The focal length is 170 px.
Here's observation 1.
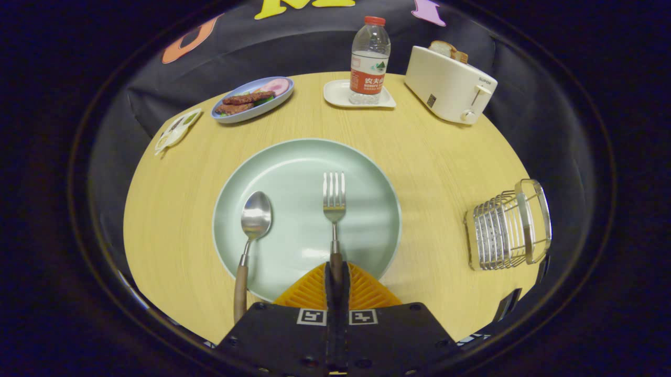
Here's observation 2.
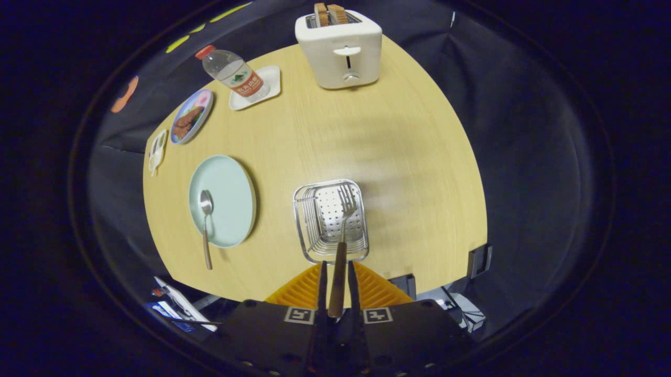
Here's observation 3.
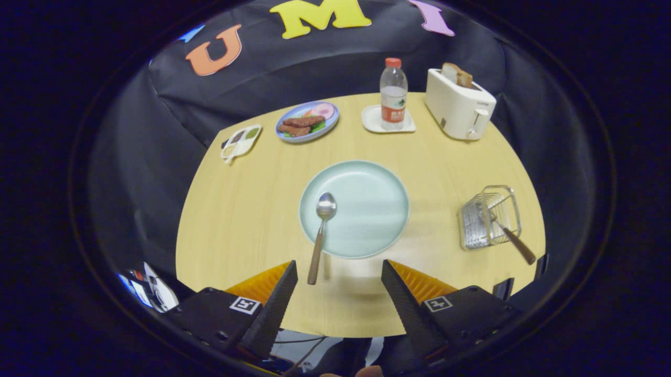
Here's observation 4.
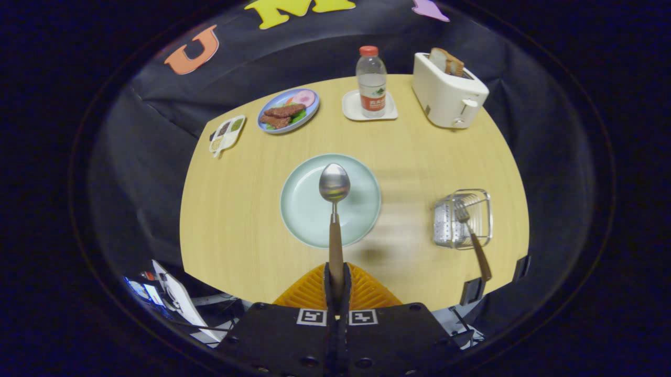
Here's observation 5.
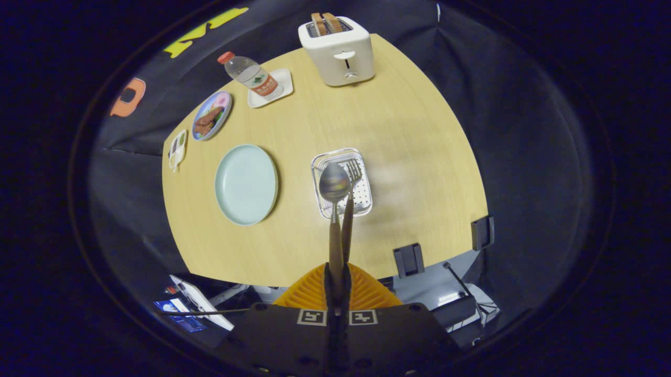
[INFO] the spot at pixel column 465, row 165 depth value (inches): 11.3
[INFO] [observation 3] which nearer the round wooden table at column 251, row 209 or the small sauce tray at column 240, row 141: round wooden table
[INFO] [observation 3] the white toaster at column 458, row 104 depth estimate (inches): 9.7
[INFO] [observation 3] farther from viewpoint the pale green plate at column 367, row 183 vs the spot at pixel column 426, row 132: spot at pixel column 426, row 132
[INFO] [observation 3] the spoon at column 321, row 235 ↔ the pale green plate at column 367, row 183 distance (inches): 5.8
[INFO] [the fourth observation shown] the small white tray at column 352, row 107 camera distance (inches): 15.9
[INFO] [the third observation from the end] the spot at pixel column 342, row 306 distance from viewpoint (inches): 8.8
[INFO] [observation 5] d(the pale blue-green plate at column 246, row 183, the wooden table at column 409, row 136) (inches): 15.1
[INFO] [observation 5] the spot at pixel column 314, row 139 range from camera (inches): 13.2
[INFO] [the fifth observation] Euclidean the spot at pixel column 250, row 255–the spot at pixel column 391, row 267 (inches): 13.7
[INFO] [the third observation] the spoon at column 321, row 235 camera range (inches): 10.6
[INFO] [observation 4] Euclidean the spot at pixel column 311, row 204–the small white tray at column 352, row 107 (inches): 12.3
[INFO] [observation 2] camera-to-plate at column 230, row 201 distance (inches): 11.1
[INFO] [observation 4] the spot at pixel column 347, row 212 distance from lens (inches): 12.7
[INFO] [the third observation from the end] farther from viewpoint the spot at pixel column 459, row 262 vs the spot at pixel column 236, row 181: spot at pixel column 236, row 181
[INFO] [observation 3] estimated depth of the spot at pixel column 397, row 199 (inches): 11.8
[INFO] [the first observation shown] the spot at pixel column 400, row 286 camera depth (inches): 5.6
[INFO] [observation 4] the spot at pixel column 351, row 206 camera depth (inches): 12.8
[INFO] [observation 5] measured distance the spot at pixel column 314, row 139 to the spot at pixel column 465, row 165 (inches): 13.1
